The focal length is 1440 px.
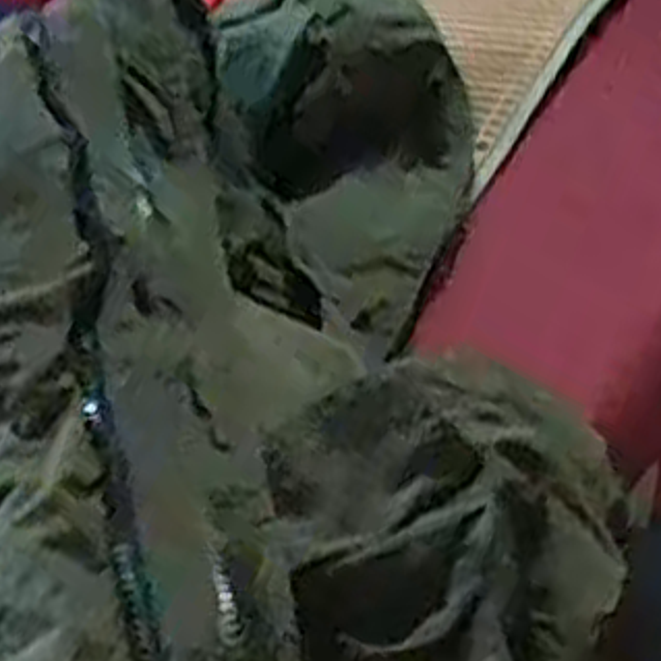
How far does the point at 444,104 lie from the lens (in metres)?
0.620

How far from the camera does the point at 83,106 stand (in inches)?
19.46

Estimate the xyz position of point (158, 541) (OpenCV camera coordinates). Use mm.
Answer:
(-46, 57, 400)

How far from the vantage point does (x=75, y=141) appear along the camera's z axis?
47.9cm

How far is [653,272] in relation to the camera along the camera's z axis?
2.262 feet

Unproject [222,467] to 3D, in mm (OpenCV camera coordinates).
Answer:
(-31, 39, 422)

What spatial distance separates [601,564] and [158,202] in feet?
0.623

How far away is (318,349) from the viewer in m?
0.464

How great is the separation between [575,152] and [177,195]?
267 millimetres

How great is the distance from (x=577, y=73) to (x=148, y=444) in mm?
373

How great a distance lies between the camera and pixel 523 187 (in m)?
0.696

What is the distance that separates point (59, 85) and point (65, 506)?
16.6 centimetres

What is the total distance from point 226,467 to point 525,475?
0.291 feet

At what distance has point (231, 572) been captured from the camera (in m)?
0.400

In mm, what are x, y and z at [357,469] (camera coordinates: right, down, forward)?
(8, 40, 420)

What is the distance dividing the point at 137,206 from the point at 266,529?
0.123m

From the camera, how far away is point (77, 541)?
39.0 centimetres

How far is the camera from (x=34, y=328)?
430 mm
